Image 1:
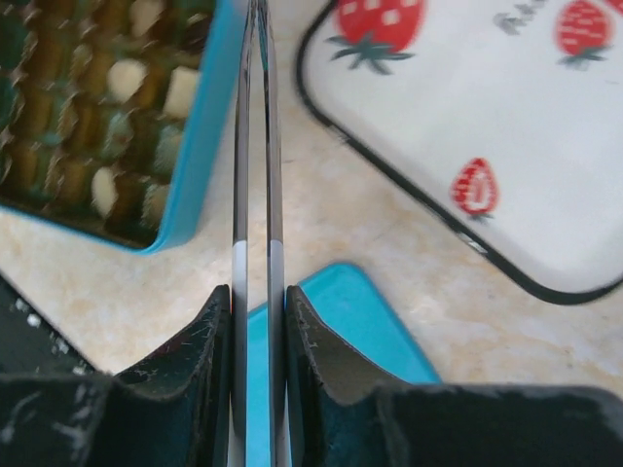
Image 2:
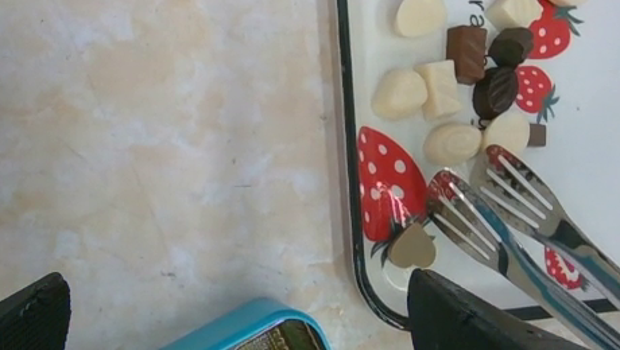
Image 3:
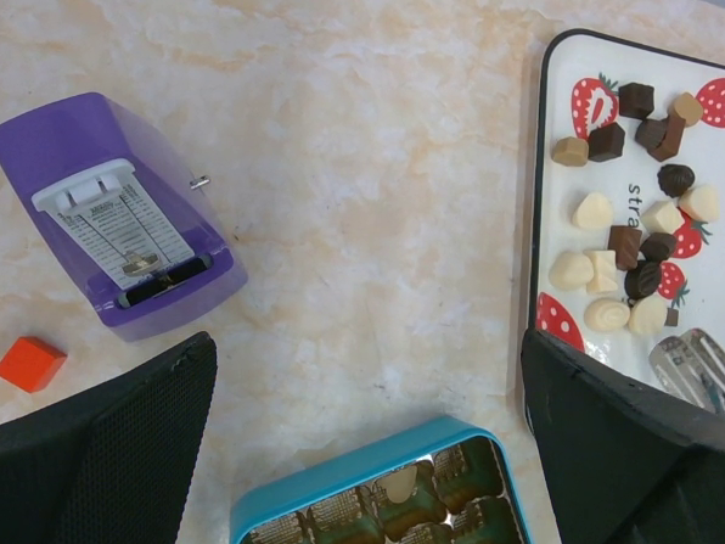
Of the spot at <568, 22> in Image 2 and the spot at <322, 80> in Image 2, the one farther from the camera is the spot at <568, 22> in Image 2.
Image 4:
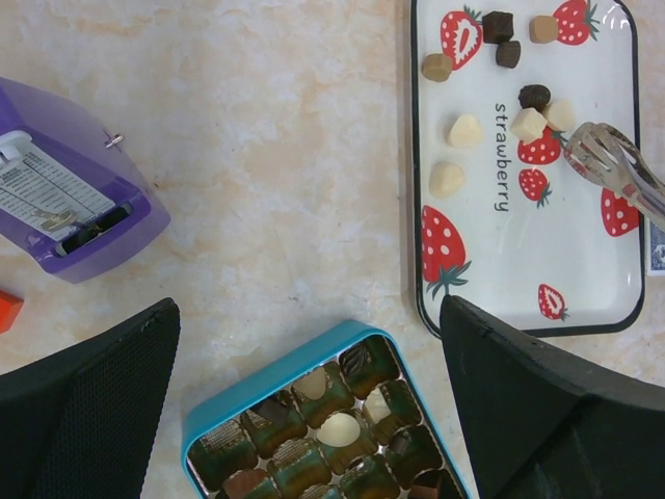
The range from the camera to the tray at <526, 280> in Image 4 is 459 millimeters.
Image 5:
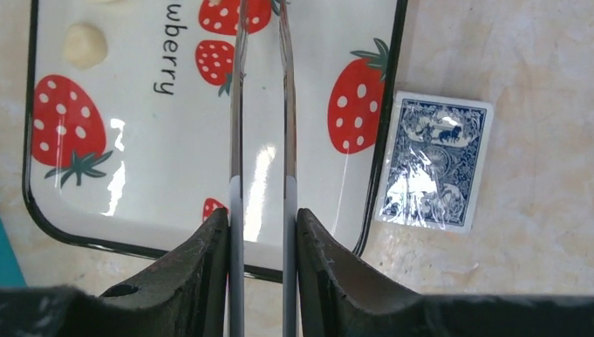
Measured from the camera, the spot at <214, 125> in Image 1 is 289 millimeters away.
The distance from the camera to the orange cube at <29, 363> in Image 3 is 314 millimeters.
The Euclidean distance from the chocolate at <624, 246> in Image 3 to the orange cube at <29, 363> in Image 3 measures 436 millimeters.
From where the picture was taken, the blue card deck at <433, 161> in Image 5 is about 258 millimeters away.
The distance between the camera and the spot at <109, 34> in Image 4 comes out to 352 millimeters.
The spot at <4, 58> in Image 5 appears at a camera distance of 285 millimeters.
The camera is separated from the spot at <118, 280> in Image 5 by 303 millimeters.
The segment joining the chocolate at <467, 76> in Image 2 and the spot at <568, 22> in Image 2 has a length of 101 millimeters.
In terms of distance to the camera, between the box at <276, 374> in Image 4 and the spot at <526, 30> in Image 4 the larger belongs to the spot at <526, 30> in Image 4.
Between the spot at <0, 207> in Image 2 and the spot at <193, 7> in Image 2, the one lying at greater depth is the spot at <193, 7> in Image 2.
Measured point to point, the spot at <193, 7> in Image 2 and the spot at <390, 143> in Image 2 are 148 millimeters apart.
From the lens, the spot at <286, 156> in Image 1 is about 309 millimeters away.
